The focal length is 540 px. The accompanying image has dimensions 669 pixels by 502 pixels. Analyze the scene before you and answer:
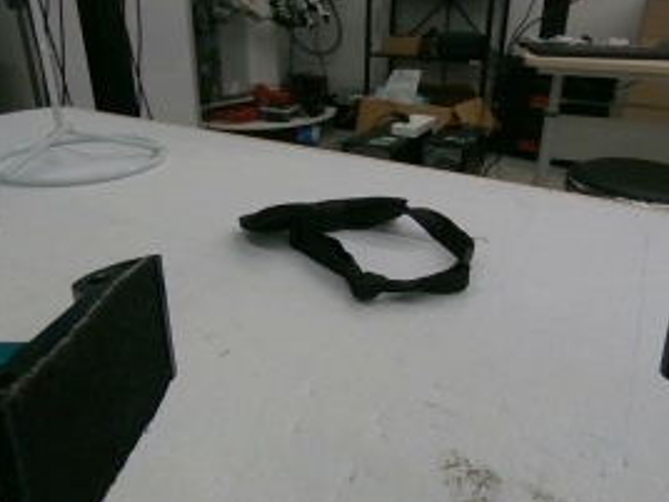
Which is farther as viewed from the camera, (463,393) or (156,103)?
(156,103)

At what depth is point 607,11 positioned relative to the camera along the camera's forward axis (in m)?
2.734

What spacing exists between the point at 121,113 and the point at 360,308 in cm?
146.6

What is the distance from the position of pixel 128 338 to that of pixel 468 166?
1.845m

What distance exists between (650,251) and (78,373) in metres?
0.323

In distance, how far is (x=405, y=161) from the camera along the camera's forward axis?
1.738 meters

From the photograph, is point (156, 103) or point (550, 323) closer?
point (550, 323)

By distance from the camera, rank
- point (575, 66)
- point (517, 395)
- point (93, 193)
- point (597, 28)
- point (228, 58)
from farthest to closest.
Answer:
point (228, 58)
point (597, 28)
point (575, 66)
point (93, 193)
point (517, 395)

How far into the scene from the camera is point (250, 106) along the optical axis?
3086 mm

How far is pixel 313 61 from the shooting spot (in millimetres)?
3655

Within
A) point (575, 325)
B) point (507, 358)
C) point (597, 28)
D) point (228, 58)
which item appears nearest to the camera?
point (507, 358)

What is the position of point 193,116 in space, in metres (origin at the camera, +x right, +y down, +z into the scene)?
(-0.640, -0.616, 2.514)

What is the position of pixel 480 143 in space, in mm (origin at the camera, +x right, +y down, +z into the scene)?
(528, -386, 1935)

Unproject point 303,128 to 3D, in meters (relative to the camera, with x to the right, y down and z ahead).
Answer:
(-0.174, -0.701, 3.132)

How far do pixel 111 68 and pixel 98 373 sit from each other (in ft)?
5.213

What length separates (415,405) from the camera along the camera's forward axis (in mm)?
194

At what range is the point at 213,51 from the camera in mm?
3193

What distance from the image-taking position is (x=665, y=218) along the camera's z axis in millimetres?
353

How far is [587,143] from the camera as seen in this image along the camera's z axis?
1.762 m

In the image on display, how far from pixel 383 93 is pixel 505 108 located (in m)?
0.611

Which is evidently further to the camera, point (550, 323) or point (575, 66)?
point (575, 66)

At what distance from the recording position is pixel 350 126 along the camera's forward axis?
3409mm

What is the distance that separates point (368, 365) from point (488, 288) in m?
0.089
